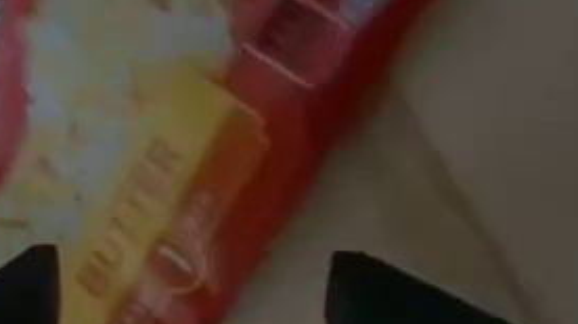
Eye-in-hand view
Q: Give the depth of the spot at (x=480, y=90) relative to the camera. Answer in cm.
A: 11.0 cm.
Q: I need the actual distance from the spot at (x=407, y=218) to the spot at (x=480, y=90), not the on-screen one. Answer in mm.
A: 23 mm.
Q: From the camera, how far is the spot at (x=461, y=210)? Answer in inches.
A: 4.4 in.
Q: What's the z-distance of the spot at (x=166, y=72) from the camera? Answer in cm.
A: 10.9 cm.
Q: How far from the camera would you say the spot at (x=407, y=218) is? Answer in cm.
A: 11.5 cm.
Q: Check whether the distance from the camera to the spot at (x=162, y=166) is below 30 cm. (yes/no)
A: Yes.
